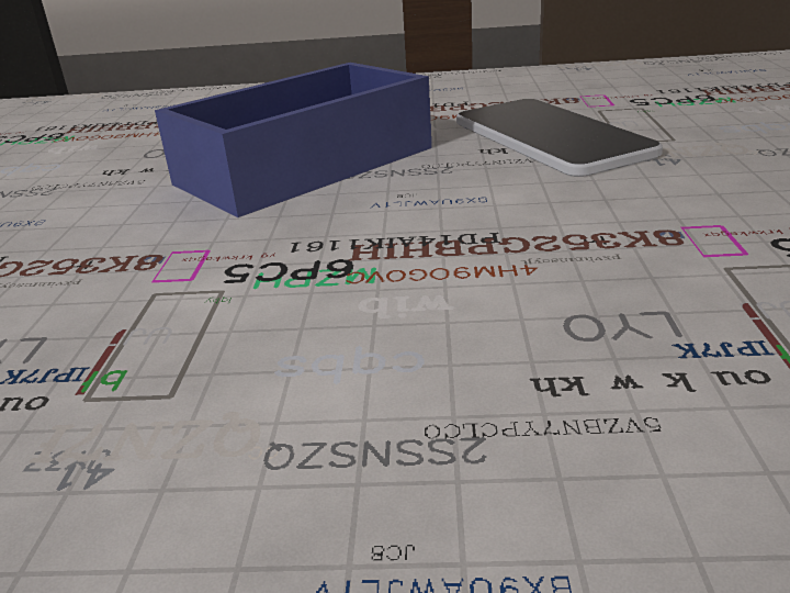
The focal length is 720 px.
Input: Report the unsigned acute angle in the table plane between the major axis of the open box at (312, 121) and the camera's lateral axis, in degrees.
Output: 42
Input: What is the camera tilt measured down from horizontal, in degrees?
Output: 29
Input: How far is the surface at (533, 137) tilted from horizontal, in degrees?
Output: 0
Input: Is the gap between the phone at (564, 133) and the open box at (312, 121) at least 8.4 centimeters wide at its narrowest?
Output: No
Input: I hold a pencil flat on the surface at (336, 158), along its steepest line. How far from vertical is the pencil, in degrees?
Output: 0
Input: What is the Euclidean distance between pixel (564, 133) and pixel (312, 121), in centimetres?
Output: 17.9
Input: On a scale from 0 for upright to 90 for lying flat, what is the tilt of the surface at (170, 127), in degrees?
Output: 0
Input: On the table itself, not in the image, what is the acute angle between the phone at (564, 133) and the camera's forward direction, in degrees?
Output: 23
